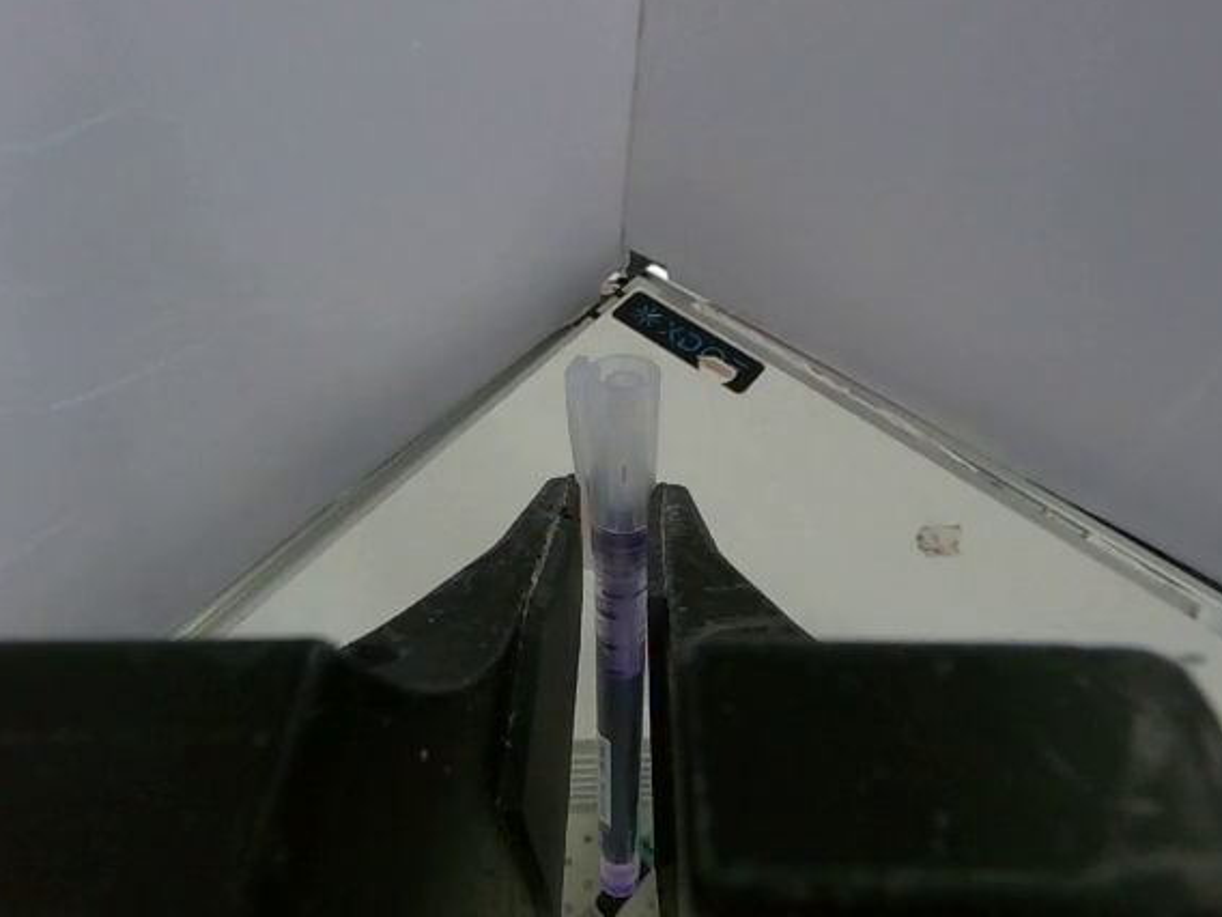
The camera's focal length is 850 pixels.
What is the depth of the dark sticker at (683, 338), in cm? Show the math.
Physical span: about 10.8 cm
Opposite edges: (623, 303), (753, 380)
Apparent span = sqrt((753 - 623)^2 + (380 - 303)^2) = 151 px
Depth = focal length * physical span / apparent span = 850 * 10.8 / 151 = 60.8 cm
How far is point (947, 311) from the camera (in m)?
0.515
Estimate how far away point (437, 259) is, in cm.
48.2
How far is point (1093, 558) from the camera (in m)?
0.506
